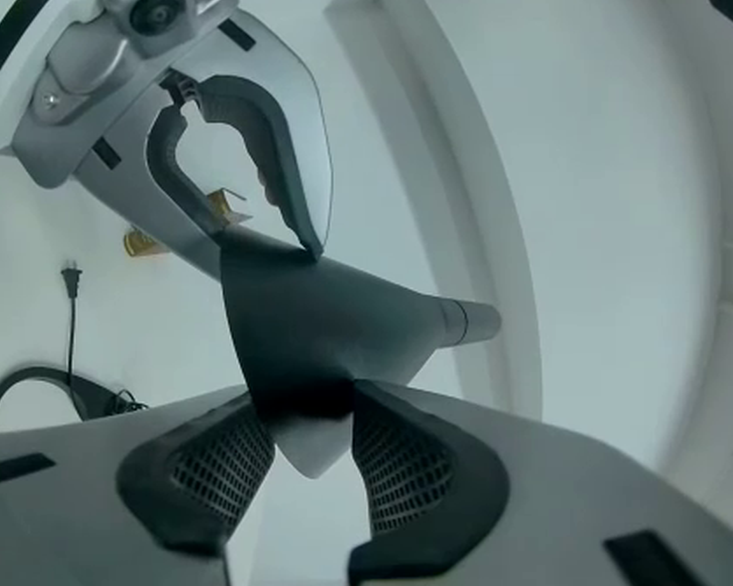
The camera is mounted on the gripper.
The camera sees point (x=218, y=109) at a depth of 9.3 cm.
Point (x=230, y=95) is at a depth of 8.2 cm.
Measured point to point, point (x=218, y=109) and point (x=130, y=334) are 42.2 cm apart.
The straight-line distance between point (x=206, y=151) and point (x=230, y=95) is 54.0 cm.
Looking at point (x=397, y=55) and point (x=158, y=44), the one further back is point (x=397, y=55).
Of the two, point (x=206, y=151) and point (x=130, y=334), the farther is point (x=206, y=151).
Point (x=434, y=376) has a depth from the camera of 72.5 cm.
